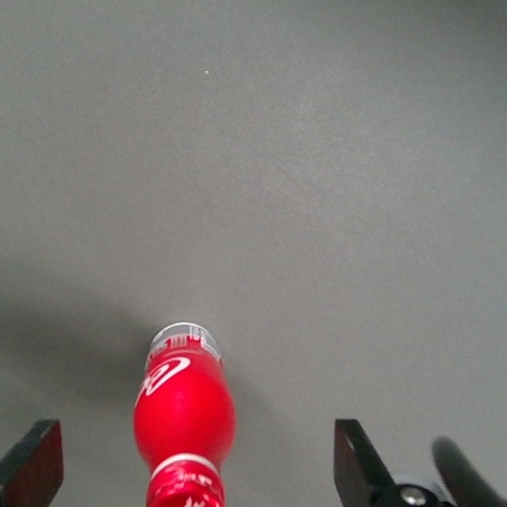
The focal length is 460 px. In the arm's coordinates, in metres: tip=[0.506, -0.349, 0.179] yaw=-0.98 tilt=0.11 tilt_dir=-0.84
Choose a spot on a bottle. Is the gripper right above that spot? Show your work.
Bottle: pixel (183, 413)
Going straight down, the gripper lands at: (186, 362)
Gap right in the picture ≈ -0.003 m
Gap up in the picture ≈ -0.014 m
Picture right, in the arm's axes = (cos(yaw), sin(yaw)) = (cos(-0.98), sin(-0.98)) = (0.557, -0.830)
Picture up, in the arm's axes = (-sin(yaw), cos(yaw)) = (0.830, 0.557)
Move = gap right * picture right + gap up * picture up = -0.003 * (0.557, -0.830) + (-0.014) * (0.830, 0.557) = (-0.013, -0.005) m
Goal = tip + move = (0.506, -0.349) + (-0.013, -0.005) = (0.493, -0.354) m
Distance to move = sqrt((-0.013)^2 + (-0.005)^2) = 0.014 m
Lined up (within 0.02 m)? 0.014 < 0.02, so yes
